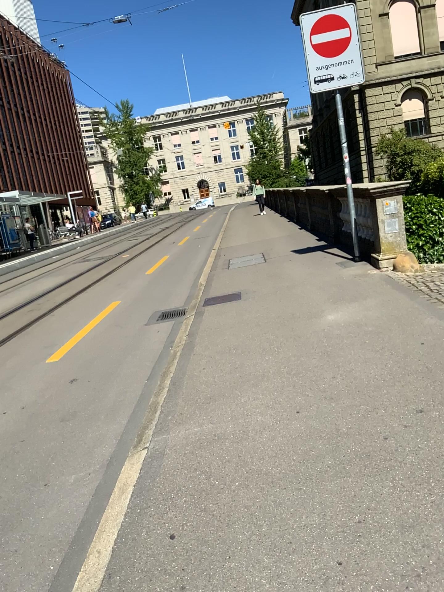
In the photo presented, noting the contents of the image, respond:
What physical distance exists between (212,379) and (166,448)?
2.98ft

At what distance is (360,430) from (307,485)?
0.53 metres

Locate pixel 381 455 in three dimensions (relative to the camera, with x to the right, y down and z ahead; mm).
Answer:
(769, 781, 2402)

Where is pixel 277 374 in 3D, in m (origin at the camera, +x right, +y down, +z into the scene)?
(0.40, 0.58, 3.60)

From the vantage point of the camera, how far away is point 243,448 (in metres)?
2.74

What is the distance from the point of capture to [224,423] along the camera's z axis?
10.1ft

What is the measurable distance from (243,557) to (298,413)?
1.16 m

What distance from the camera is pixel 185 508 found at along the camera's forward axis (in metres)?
2.31

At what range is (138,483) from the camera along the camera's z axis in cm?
261

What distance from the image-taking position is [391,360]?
348 centimetres

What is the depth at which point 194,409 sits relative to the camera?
332 cm

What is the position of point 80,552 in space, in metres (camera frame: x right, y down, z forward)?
(-0.65, 1.18, 2.26)

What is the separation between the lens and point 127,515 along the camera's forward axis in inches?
93.0

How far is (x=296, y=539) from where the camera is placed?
1.98 metres

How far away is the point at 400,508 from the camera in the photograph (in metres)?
2.02
